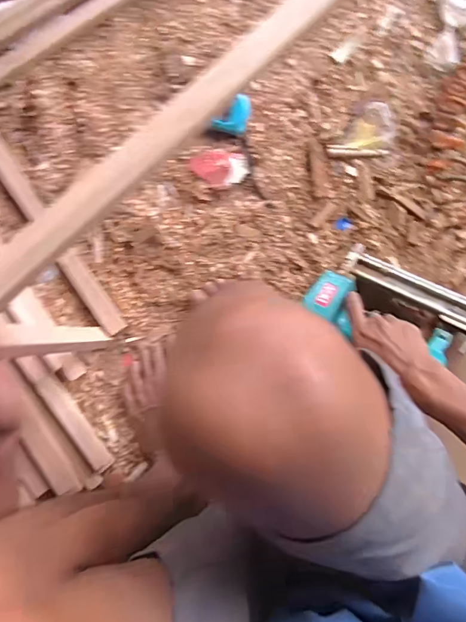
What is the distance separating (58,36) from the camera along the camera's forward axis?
23.12 inches

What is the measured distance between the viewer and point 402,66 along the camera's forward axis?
25.15 inches

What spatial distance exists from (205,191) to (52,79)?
0.859ft

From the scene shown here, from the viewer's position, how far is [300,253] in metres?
0.641

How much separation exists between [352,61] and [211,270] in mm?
390

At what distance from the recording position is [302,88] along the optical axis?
2.069ft

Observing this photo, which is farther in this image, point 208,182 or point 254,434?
point 208,182

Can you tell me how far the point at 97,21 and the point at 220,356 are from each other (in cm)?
61.8

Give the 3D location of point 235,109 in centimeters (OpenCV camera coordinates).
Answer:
(0.4, -28.7, 58.9)

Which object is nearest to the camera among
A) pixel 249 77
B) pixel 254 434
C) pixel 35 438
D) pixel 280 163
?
pixel 254 434

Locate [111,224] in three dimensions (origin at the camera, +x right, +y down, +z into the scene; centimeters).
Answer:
(-16.7, -12.2, 60.4)

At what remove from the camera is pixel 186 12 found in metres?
0.612

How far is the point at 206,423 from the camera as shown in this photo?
20.2cm

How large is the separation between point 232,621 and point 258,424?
232mm

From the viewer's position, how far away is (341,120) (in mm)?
621

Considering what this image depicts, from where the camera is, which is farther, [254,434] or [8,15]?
[8,15]

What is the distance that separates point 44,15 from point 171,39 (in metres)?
0.174

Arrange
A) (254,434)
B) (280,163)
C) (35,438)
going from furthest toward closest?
(280,163), (35,438), (254,434)

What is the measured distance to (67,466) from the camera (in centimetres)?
58.3

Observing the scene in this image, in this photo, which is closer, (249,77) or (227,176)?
(249,77)

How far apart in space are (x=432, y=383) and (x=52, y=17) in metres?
0.678

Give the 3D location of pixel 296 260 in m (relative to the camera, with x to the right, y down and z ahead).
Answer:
(0.096, -0.078, 0.642)

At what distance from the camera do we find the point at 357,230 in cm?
63.8
